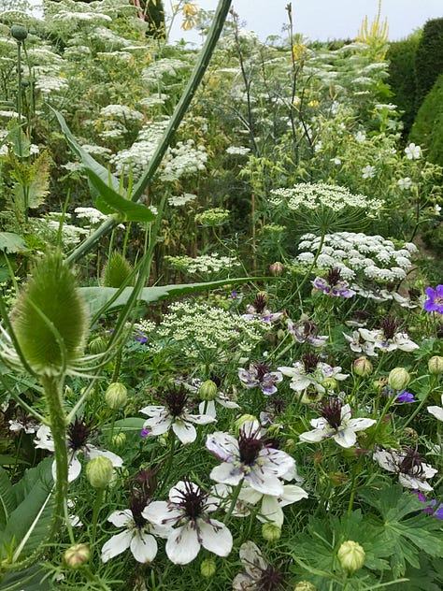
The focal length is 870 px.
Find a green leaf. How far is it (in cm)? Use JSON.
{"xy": [147, 294], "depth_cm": 51.7}
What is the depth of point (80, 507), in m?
0.626
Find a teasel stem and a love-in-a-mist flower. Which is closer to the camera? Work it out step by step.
Teasel stem: pixel (59, 446), depth ≈ 42.1 cm
Love-in-a-mist flower: pixel (190, 523), depth ≈ 51.0 cm
Comparison: 42.1 < 51.0
Closer to the camera: teasel stem
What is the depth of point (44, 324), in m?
0.405
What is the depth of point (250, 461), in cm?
50.5
